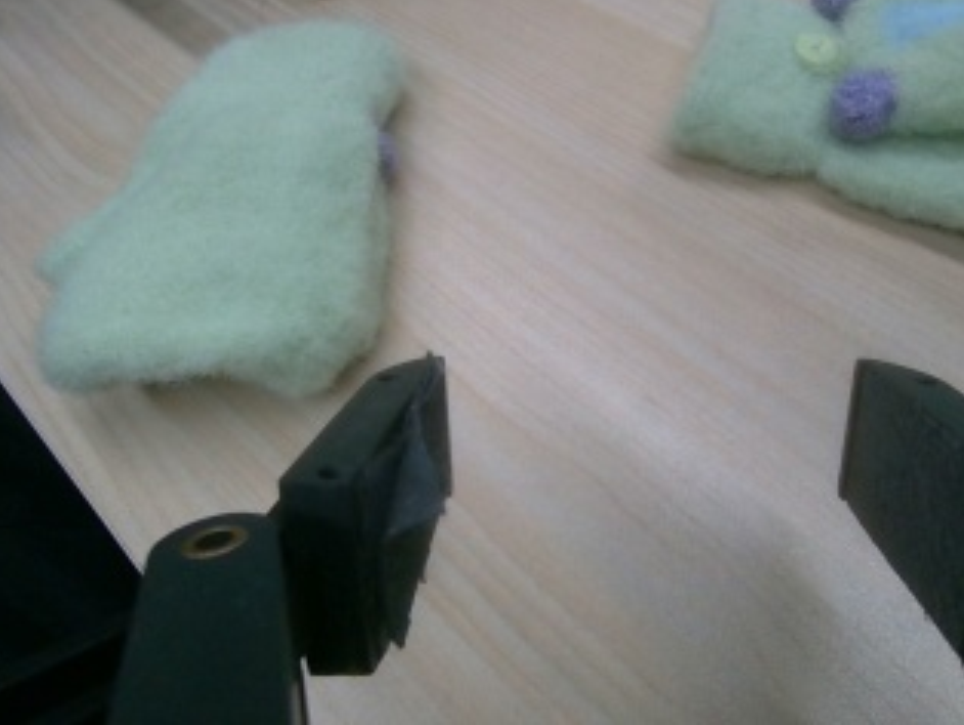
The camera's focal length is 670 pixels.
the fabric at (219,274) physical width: 6.9 cm
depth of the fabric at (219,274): 14.0 cm
